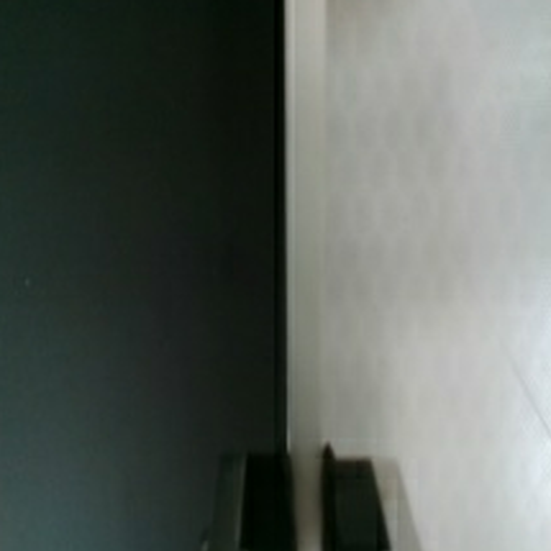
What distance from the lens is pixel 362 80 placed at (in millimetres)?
107

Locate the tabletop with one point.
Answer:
(424,244)

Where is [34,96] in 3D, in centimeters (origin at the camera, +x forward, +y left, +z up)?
(10.3, 6.1, 2.5)

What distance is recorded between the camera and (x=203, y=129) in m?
0.103

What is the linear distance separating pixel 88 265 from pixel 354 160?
0.074 m

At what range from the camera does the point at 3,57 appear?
101mm

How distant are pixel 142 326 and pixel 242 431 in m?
0.032

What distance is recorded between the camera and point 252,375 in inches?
4.43

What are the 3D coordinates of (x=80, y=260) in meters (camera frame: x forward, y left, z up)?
(0.109, 0.052, 0.002)

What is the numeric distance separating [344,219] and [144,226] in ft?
0.178

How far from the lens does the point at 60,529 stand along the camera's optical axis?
120mm

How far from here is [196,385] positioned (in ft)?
0.371

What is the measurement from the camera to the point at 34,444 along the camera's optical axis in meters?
0.117

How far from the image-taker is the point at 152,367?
0.370ft

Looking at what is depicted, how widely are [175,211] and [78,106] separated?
1.10 inches
